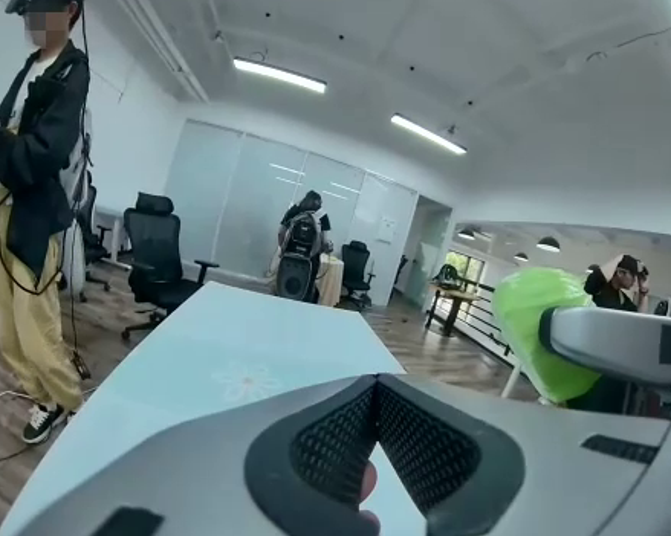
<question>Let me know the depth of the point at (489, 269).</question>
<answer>It's about 168.9 inches away.</answer>
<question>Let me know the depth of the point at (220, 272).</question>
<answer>It's about 143.5 inches away.</answer>
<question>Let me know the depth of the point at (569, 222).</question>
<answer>It's about 81.5 inches away.</answer>
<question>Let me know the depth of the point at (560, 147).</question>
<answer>It's about 85.7 inches away.</answer>
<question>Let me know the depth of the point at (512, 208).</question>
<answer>It's about 119.4 inches away.</answer>
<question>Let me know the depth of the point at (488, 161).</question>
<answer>It's about 143.0 inches away.</answer>
